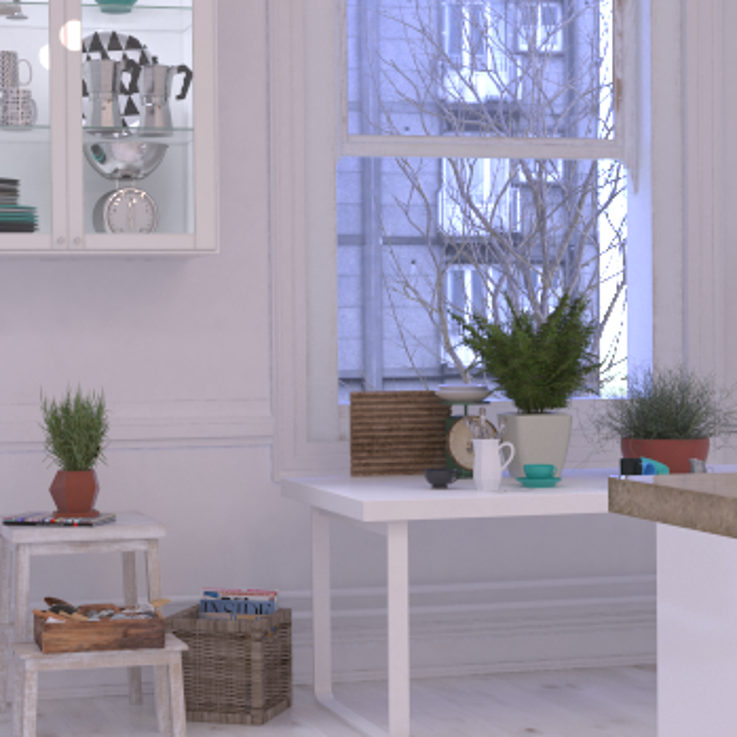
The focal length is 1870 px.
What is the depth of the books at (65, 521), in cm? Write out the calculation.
Edges: (0, 521), (115, 521)
Actual span ≈ 30.0 cm
Span in the image = 115 − 0 = 115 px
Depth = focal length × actual span ÷ span in the image = 1870 × 30.0 ÷ 115 = 487.8 cm
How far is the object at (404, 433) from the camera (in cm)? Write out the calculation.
Edges: (349, 433), (446, 433)
Actual span ≈ 27.2 cm
Span in the image = 446 − 349 = 97 px
Depth = focal length × actual span ÷ span in the image = 1870 × 27.2 ÷ 97 = 524.4 cm
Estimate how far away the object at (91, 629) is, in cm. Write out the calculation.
Edges: (34, 625), (165, 626)
Actual span ≈ 32.7 cm
Span in the image = √((165 − 34)² + (626 − 625)²) = 131 px
Depth = focal length × actual span ÷ span in the image = 1870 × 32.7 ÷ 131 = 466.8 cm
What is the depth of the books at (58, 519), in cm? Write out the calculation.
Edges: (1, 520), (115, 519)
Actual span ≈ 29.8 cm
Span in the image = √((115 − 1)² + (520 − 519)²) = 114 px
Depth = focal length × actual span ÷ span in the image = 1870 × 29.8 ÷ 114 = 488.8 cm
